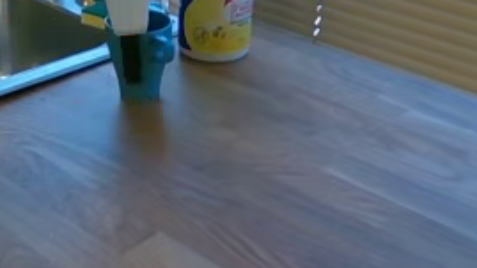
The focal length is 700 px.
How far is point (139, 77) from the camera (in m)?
0.839
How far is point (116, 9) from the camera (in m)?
0.708
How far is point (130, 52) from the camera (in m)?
0.814
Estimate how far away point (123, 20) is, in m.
0.713
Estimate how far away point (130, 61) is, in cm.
82.2
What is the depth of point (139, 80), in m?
0.843
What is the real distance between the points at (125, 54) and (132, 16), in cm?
10.5
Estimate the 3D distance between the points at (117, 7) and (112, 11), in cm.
0.7
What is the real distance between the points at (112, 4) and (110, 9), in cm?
0.6
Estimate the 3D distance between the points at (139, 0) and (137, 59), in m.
0.124
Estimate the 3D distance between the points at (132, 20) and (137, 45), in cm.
9.4
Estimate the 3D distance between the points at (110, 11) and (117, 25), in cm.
1.6
